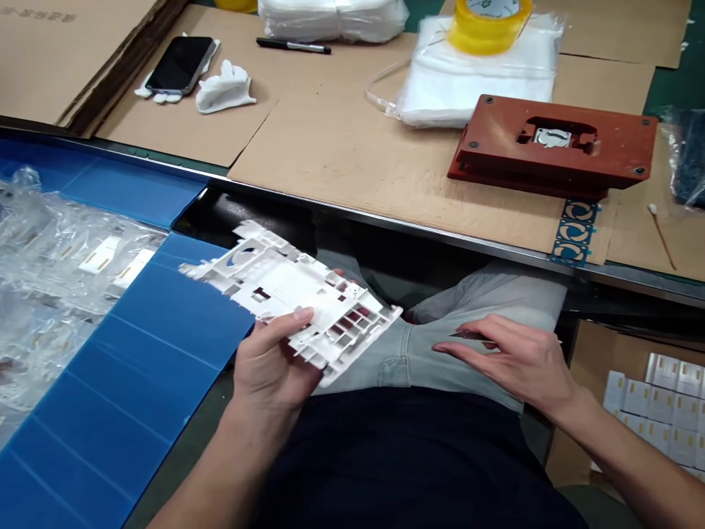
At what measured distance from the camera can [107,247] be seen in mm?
476

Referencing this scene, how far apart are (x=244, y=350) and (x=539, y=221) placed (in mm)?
385

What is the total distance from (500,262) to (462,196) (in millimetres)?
225

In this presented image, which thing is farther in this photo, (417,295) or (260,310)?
(417,295)

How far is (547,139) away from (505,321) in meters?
0.29

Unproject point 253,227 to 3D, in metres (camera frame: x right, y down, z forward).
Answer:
(-0.090, -0.044, 0.224)

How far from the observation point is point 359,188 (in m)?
0.34

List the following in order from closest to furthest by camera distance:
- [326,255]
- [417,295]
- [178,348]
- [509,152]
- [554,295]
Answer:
[509,152]
[178,348]
[554,295]
[326,255]
[417,295]

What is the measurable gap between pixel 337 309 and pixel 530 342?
17.4 centimetres

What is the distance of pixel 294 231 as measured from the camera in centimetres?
105.3

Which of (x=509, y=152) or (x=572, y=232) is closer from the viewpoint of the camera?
(x=509, y=152)

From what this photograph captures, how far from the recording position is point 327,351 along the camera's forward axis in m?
0.18

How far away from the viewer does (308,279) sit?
0.22 meters

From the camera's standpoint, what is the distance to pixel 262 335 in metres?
0.19

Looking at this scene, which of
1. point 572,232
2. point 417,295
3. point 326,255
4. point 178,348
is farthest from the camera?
point 417,295

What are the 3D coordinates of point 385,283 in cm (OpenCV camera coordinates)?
(13.9, 10.6, 96.8)

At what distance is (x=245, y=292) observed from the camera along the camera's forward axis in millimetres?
218

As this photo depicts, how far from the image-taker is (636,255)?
275 millimetres

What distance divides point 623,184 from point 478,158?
0.17m

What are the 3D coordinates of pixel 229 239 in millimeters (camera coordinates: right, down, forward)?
(-597, -163, 1209)

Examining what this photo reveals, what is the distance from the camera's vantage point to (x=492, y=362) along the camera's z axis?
0.709ft

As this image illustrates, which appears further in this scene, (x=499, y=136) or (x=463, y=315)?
(x=463, y=315)

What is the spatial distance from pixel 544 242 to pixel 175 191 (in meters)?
0.58
